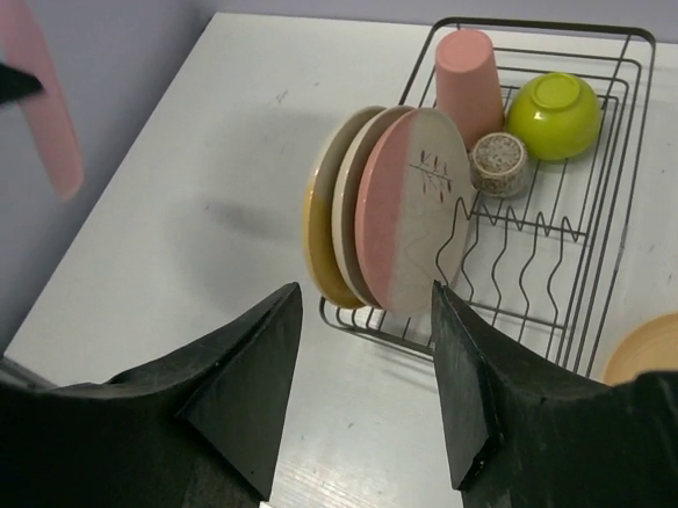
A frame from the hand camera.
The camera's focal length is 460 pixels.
### Would the tiny grey cup at column 499, row 159 be in the half of this photo touching the neighbouring image if the neighbour went on the right?
Yes.

### Is less or more of the tiny grey cup at column 499, row 159 found on the photo's left half than on its right half?
Less.

